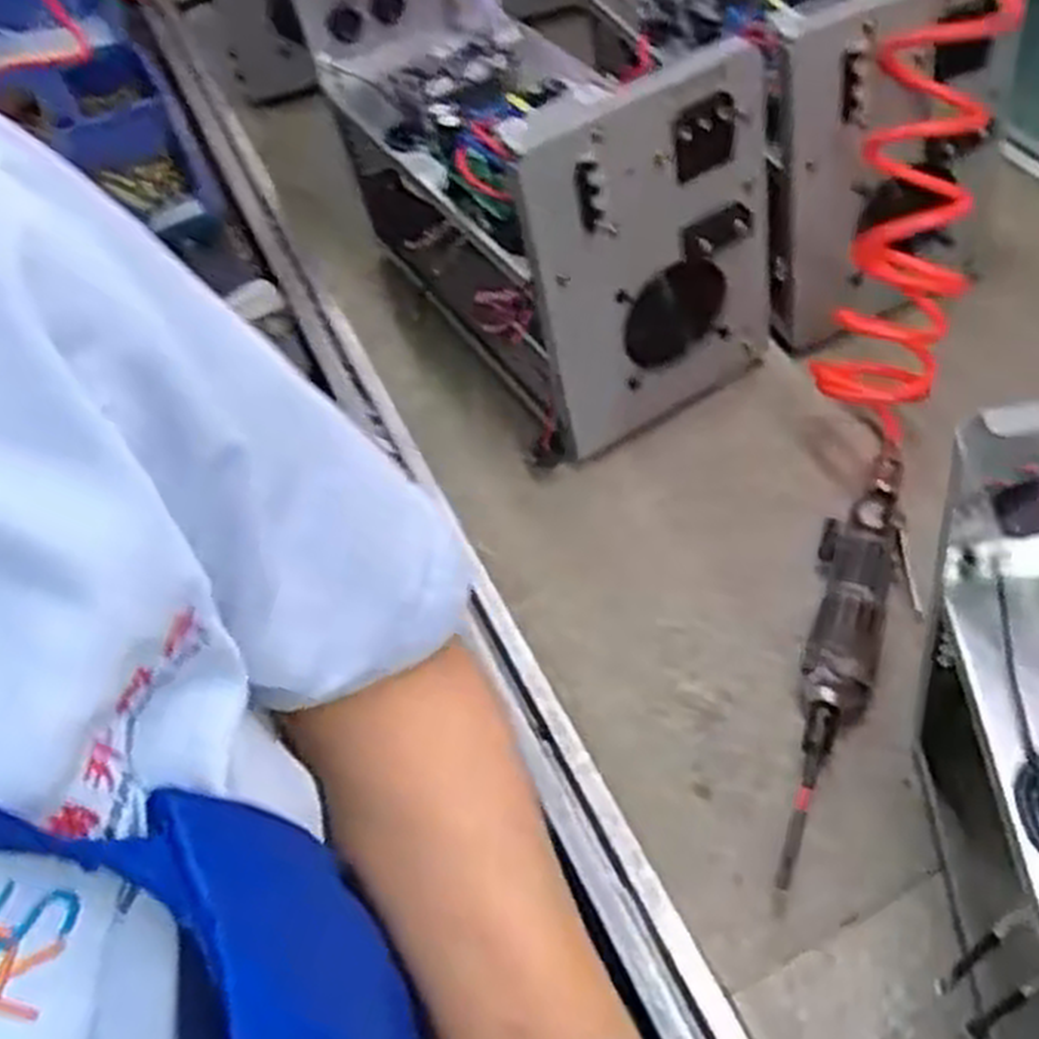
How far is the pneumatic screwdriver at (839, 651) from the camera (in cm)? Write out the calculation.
Edges: (898, 459), (780, 900)
Actual span across the view: about 28.5 cm
Span in the image = sqrt((898 - 780)^2 + (900 - 459)^2) = 457 px
Focal length: about 1110 px
Distance from the camera = focal length * actual span / span in the image = 1110 * 28.5 / 457 = 69.2 cm
